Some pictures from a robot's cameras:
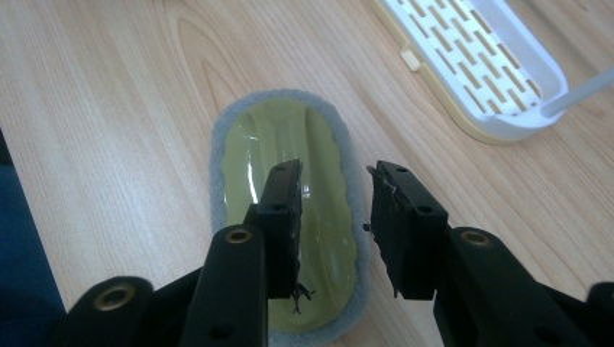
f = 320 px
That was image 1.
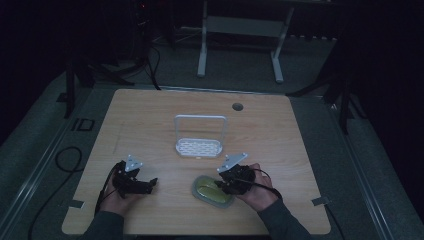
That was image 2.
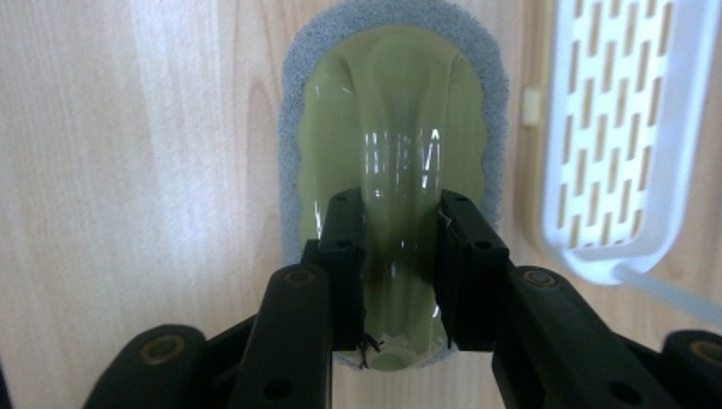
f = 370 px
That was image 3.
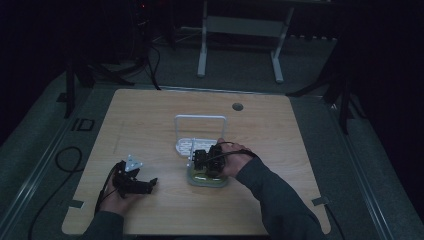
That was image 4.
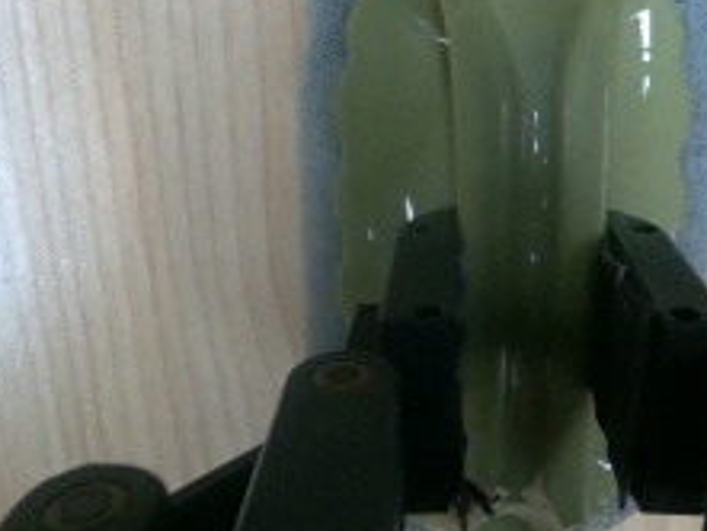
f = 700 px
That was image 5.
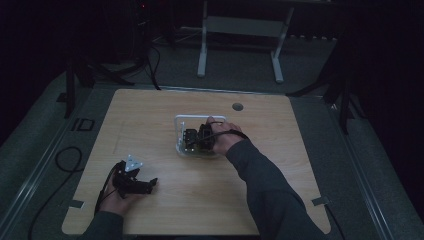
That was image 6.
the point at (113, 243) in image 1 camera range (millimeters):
171
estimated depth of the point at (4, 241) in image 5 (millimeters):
170
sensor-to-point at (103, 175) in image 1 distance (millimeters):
181
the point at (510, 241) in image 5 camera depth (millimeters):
92
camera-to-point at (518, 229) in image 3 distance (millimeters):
190
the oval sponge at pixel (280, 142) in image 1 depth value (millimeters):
149
